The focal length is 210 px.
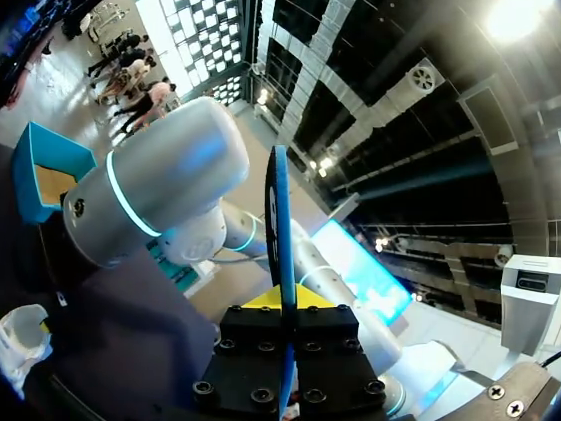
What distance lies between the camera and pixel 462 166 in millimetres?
3002

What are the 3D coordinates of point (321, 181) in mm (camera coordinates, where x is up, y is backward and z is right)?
(1155, -8284, 1632)

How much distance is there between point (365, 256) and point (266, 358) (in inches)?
67.38

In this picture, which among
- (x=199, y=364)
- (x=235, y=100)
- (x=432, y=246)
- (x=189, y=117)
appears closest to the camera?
(x=189, y=117)

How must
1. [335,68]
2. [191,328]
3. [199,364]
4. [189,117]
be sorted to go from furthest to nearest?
[335,68]
[191,328]
[199,364]
[189,117]

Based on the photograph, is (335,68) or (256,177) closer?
(256,177)

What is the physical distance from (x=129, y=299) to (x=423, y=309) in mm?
3323

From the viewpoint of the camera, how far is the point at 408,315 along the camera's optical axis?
7.784ft

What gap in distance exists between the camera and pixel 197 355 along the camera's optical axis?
2.016 ft

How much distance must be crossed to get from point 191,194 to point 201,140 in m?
0.043

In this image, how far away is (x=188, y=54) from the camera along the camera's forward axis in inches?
191.96

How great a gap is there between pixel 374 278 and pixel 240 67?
8.400 meters

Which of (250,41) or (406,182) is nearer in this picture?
(406,182)

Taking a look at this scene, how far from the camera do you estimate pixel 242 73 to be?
22.936 feet

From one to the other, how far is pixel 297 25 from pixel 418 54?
3.105 m

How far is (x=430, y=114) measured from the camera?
10.460 ft

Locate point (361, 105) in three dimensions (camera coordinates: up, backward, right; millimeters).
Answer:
(2450, -4242, 1868)

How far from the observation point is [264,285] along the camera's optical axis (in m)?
2.053

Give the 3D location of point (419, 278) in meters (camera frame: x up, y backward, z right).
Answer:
(-2.647, -6.481, 5.225)

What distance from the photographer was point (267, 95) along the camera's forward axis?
725.7 centimetres

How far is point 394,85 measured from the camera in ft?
10.914

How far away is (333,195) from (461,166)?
5460mm

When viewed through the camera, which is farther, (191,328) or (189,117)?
(191,328)
